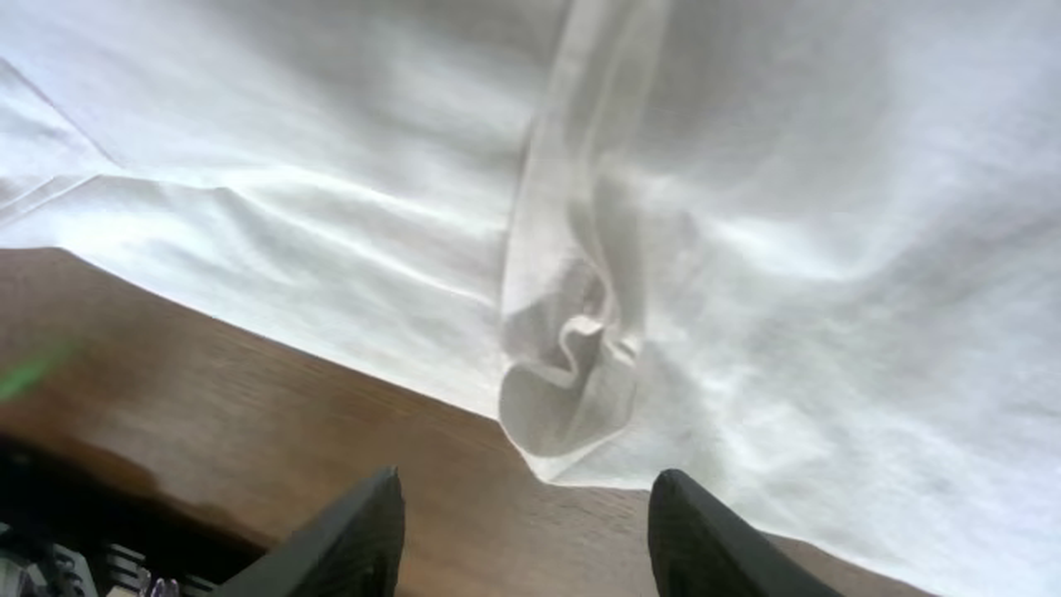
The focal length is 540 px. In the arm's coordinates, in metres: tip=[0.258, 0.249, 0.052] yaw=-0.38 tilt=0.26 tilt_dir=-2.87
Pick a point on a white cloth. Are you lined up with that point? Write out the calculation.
White cloth: pixel (756, 171)
Where the gripper would land: (573, 302)
Offset right in the image: about 0.039 m
Offset up in the image: about 0.039 m
Image right, in the arm's axes = (cos(yaw), sin(yaw)) = (cos(-0.38), sin(-0.38)) = (0.929, -0.371)
Image up, in the arm's axes = (-sin(yaw), cos(yaw)) = (0.371, 0.929)
Move = offset right * image right + offset up * image up = 0.039 * (0.929, -0.371) + 0.039 * (0.371, 0.929) = (0.051, 0.022) m
Target = tip + move = (0.258, 0.249) + (0.051, 0.022) = (0.309, 0.271) m
Distance to move = sqrt(0.051^2 + 0.022^2) = 0.056 m
Lined up (within 0.02 m)? 0.056 >= 0.02, so no
